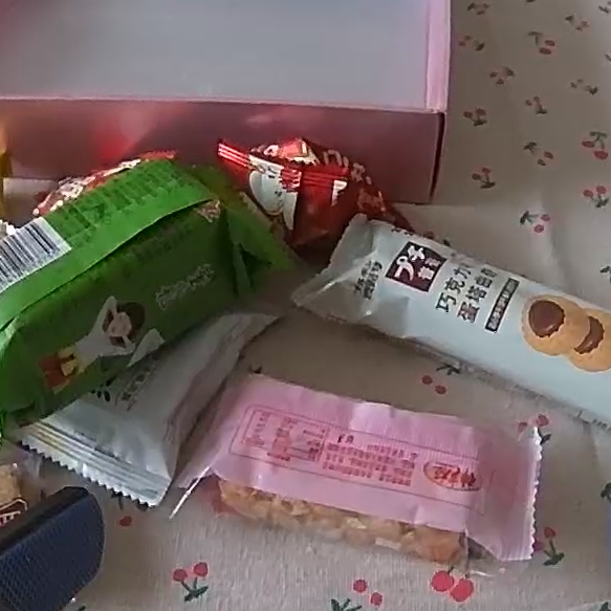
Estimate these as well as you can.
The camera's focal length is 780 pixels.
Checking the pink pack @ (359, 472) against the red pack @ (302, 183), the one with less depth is the pink pack.
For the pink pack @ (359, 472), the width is 4.0 cm.
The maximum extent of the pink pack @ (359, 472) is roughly 9.5 cm.
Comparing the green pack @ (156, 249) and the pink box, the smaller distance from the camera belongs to the green pack.
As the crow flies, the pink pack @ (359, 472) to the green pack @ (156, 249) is 8.5 cm.
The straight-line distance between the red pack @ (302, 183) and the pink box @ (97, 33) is 19.9 cm.
